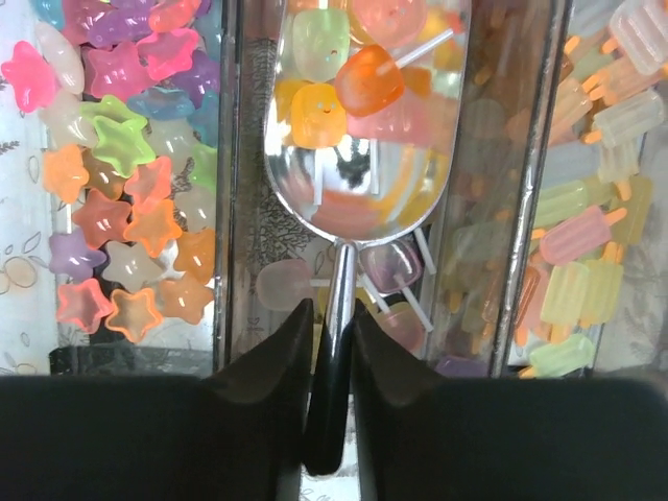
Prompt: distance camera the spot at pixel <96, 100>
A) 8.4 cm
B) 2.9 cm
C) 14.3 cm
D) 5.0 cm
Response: C)

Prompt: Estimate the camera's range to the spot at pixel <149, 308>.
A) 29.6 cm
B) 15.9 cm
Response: B)

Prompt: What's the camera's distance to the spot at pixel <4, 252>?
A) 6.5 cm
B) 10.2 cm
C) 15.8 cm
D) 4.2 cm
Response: C)

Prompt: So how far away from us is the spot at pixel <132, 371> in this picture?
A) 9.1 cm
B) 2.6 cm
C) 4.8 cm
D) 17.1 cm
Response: D)

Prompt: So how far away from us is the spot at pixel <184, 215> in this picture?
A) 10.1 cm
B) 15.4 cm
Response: B)

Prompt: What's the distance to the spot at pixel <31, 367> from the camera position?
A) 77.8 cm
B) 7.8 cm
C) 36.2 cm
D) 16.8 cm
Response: D)

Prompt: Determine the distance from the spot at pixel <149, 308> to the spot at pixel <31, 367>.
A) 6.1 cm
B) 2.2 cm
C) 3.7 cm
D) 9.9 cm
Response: A)

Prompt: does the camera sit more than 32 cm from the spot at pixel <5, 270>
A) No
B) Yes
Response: A)

